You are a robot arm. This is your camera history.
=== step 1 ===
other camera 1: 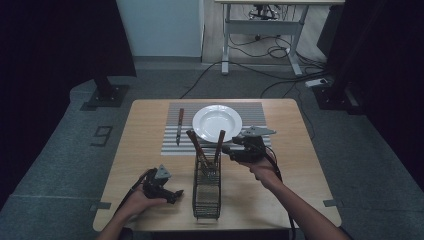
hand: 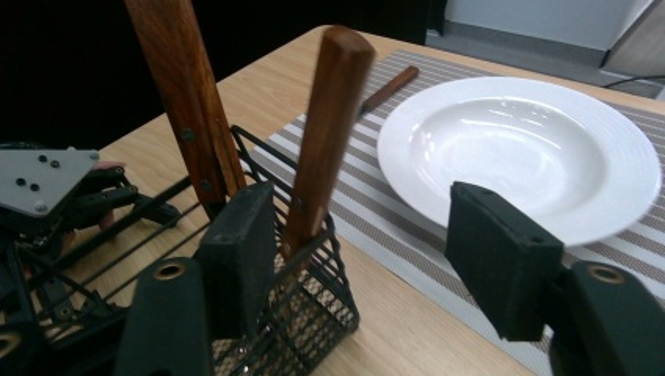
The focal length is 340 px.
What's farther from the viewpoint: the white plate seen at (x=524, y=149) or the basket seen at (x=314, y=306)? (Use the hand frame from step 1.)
The white plate.
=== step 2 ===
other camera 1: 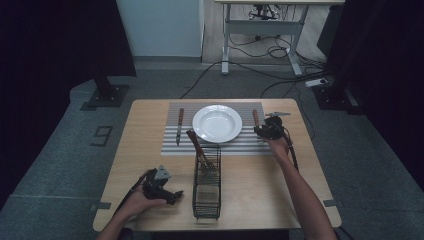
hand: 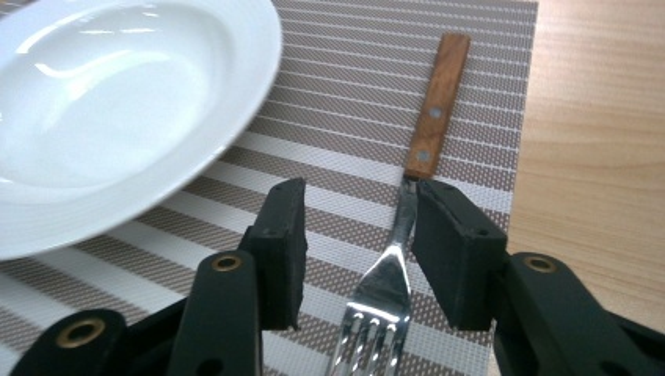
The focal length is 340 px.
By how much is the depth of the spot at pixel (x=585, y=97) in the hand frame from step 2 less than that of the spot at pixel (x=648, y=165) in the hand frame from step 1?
3.1 inches.
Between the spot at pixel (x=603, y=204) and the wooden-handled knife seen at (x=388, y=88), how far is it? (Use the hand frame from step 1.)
10.0 inches.
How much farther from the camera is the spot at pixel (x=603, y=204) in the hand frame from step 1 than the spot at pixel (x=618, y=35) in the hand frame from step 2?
2.0 inches.
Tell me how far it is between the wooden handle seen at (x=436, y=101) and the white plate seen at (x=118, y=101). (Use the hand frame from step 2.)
7.3 inches.
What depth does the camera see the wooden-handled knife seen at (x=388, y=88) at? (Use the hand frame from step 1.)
16.4 inches.
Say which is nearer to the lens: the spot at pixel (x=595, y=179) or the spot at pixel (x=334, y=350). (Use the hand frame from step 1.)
The spot at pixel (x=334, y=350).
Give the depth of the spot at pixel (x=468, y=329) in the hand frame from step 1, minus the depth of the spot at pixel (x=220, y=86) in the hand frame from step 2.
1.2 inches.
